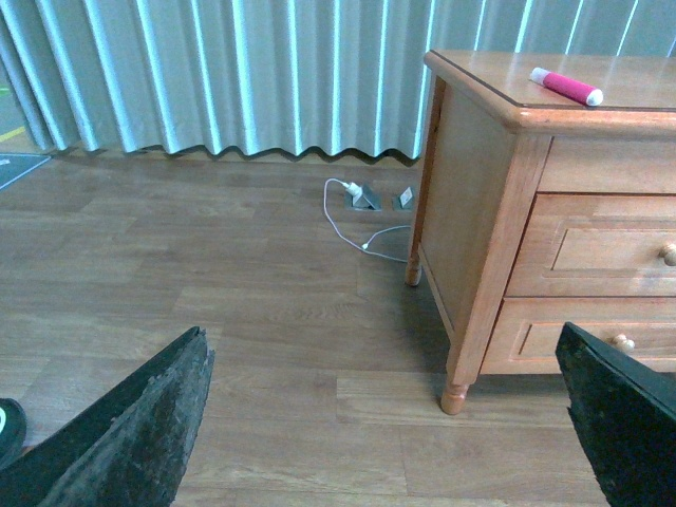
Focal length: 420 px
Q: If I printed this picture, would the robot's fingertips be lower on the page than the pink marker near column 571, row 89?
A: Yes.
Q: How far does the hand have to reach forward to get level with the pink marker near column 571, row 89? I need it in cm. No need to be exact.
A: It's 38 cm.
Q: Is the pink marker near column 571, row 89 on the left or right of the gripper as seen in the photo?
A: Right.
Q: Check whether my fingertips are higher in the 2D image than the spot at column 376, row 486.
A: Yes.
